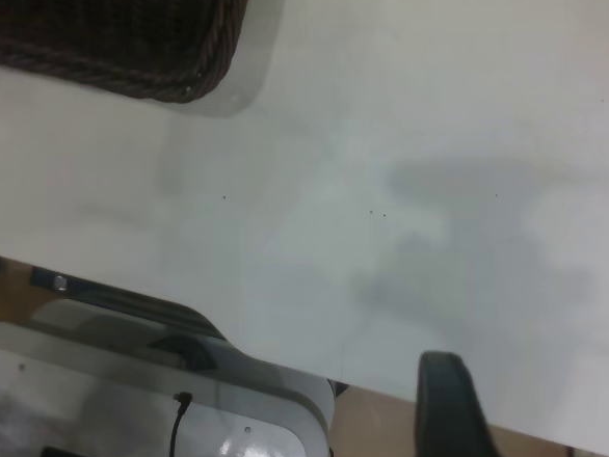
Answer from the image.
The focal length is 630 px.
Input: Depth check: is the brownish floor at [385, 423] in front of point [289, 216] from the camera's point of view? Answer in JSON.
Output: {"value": false}
